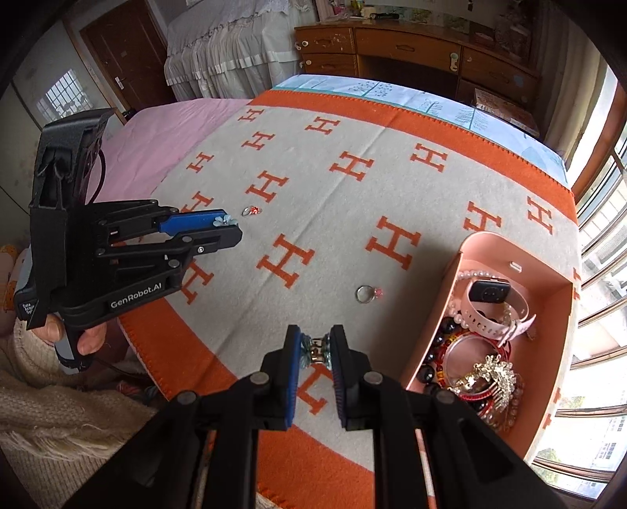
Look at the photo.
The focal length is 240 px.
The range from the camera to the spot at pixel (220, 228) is 16.5cm.
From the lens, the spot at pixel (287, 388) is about 7.5cm away.
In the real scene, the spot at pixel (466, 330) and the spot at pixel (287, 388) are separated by 16.2cm, point to point.
